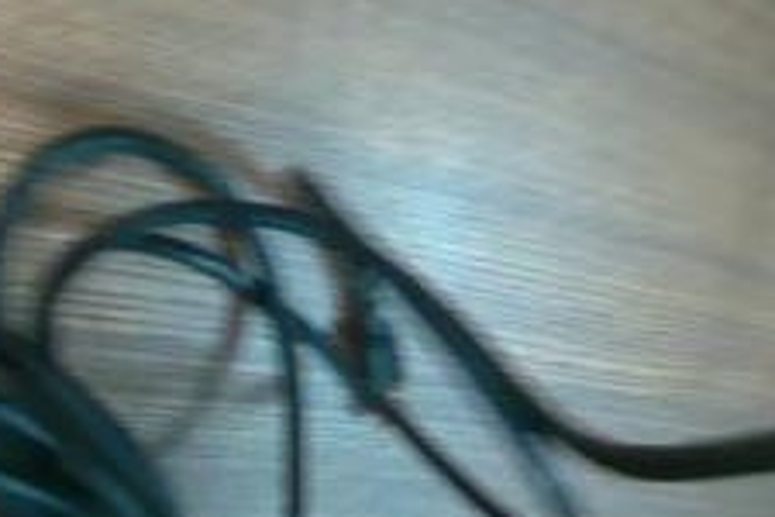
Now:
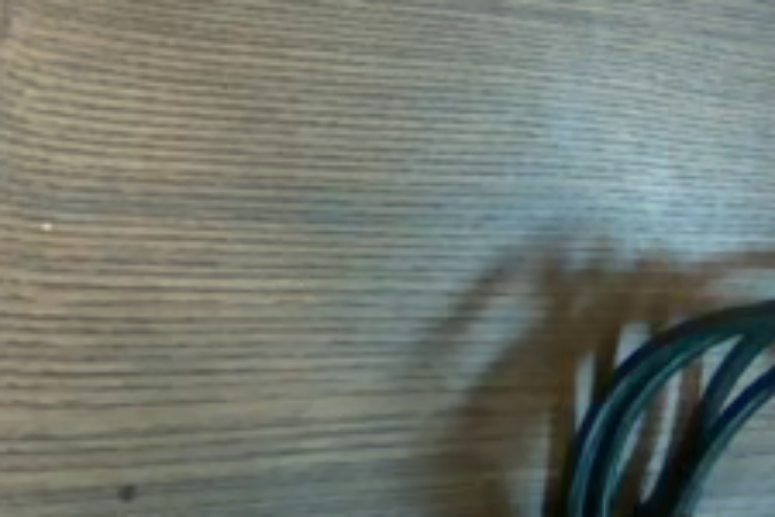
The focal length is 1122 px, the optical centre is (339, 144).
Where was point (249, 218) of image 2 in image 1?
[25, 101]
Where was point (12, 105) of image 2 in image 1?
out of view
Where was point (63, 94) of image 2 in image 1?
out of view
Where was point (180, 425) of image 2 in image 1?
out of view
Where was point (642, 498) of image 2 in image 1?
moved
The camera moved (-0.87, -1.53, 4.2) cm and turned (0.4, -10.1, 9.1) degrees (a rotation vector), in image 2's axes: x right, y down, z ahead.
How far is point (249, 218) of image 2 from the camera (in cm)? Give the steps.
Same point in image 1: (25, 101)
Lens distortion: small
Without the rotation = (25, 101) rotated by (-0.4, 10.1, -9.1) degrees = (227, 143)
Disparity in y = 143 - 218 = -75 px
Pixels from centre = 143 - 144 = -1 px
Depth = (focal length * move down - pixels from centre * move ahead) / disparity = (1122 * (-1.53) - (-1) * 4.2) / (-75) = (-1716.66 - (-4.2)) / (-75) = -1712.46 / (-75) = 22.8 cm
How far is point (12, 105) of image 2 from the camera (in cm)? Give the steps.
Same point in image 1: out of view, so can't triangulate
Estimated depth ≈ 20.6 cm
